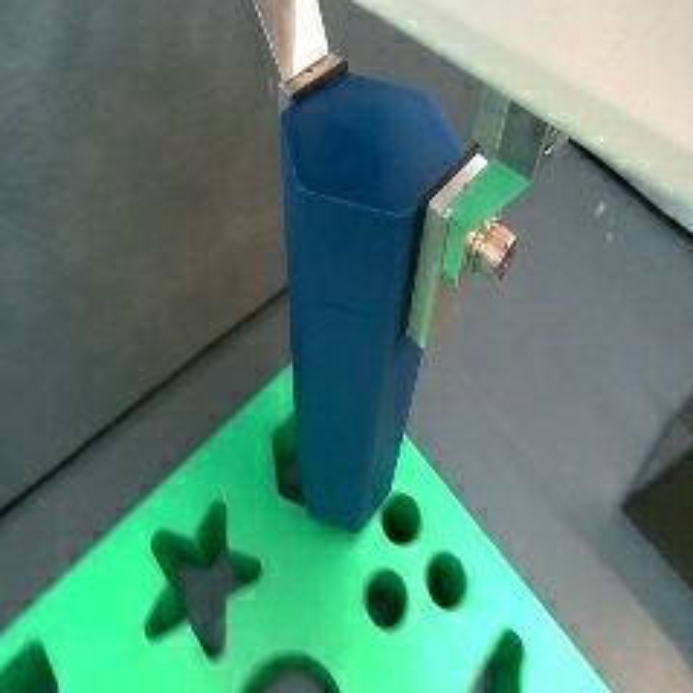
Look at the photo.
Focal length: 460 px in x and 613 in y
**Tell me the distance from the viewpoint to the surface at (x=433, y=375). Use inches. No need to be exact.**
13 inches

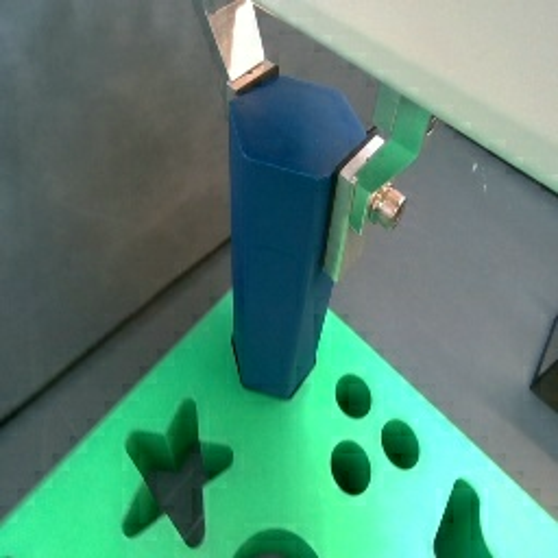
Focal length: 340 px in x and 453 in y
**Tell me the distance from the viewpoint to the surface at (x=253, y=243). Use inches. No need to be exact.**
5 inches

